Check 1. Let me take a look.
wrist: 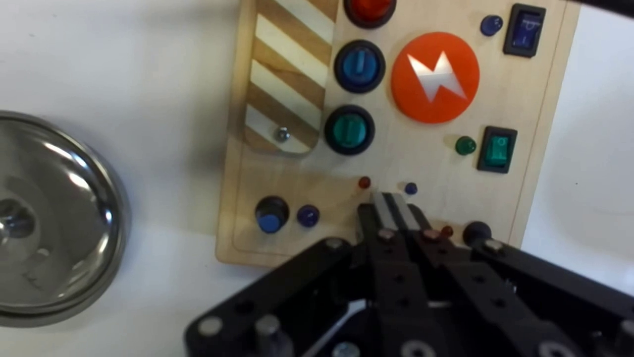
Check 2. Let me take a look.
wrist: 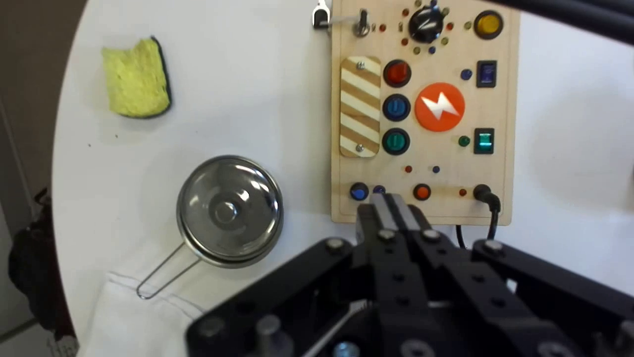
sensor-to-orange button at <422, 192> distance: 30.5 cm
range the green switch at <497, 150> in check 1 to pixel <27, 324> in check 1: 23.6 cm
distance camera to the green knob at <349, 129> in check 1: 16.0 cm
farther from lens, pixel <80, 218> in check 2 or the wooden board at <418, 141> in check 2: pixel <80, 218> in check 2
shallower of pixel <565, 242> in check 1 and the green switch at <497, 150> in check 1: the green switch at <497, 150> in check 1
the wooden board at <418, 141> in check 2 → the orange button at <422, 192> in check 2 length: 4.2 cm
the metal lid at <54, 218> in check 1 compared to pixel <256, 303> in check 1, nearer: pixel <256, 303> in check 1
